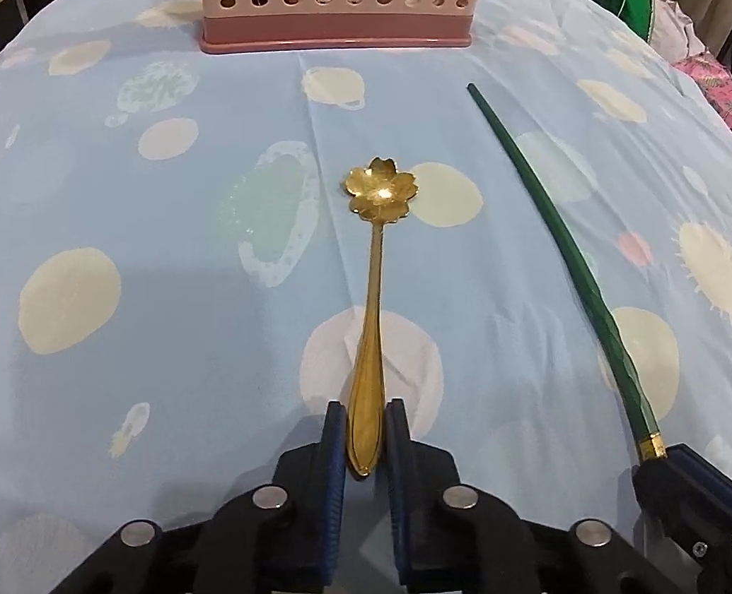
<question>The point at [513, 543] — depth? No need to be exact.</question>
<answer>Maybe 6 centimetres.</answer>
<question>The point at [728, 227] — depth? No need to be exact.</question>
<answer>Maybe 20 centimetres.</answer>
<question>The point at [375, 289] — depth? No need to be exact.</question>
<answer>Maybe 15 centimetres.</answer>
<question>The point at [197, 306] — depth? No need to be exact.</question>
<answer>Maybe 14 centimetres.</answer>
